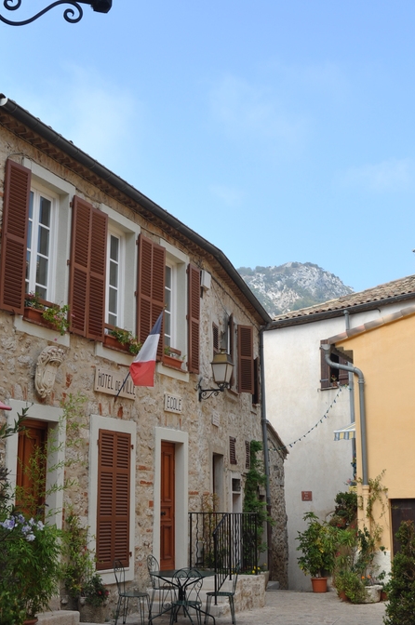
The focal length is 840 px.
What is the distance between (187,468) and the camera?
1260 cm

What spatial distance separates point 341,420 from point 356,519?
566cm

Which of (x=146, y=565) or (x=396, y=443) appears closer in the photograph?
(x=146, y=565)

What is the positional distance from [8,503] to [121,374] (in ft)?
10.5

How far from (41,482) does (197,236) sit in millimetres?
4979

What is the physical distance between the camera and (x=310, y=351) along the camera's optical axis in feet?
71.5

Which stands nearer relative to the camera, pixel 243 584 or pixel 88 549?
pixel 88 549

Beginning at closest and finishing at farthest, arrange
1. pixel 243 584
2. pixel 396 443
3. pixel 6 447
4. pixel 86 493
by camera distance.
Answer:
pixel 6 447, pixel 86 493, pixel 243 584, pixel 396 443

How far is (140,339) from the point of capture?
1132 cm

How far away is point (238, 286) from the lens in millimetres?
15719

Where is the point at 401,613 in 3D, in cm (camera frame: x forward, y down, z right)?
(576, 202, 130)

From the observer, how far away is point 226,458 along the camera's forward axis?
14.6 m

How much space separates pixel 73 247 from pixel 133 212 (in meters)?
1.82

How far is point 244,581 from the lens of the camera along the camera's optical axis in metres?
11.9

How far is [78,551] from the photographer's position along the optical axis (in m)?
9.45

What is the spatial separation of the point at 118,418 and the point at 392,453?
5.42 metres

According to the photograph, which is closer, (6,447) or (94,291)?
(6,447)

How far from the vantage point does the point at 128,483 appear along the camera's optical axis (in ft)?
35.6

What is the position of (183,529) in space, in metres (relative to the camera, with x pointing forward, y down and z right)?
(12.40, 3.14, -0.34)

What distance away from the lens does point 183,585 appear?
979cm

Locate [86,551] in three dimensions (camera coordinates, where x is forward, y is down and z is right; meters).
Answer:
(9.58, 2.67, -1.36)

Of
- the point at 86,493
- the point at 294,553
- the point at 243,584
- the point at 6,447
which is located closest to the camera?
the point at 6,447

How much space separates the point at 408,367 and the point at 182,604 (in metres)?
6.30
